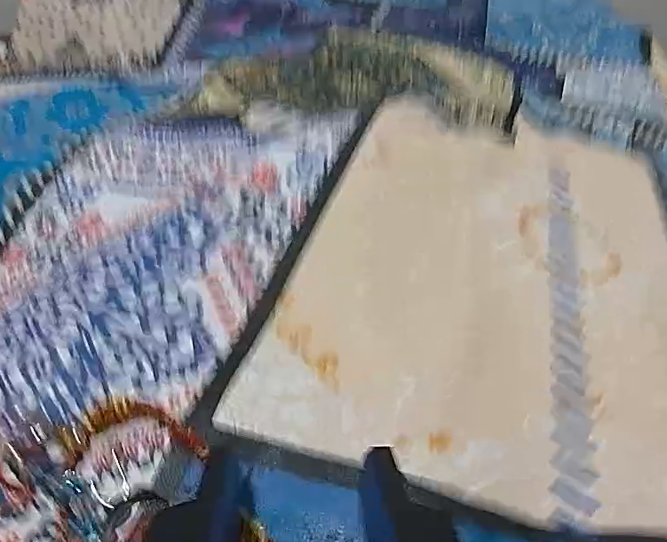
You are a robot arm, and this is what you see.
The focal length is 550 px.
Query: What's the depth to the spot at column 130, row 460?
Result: roughly 5.0 inches
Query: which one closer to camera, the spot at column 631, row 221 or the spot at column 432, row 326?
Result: the spot at column 432, row 326
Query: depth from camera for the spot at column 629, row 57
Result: roughly 20.9 inches
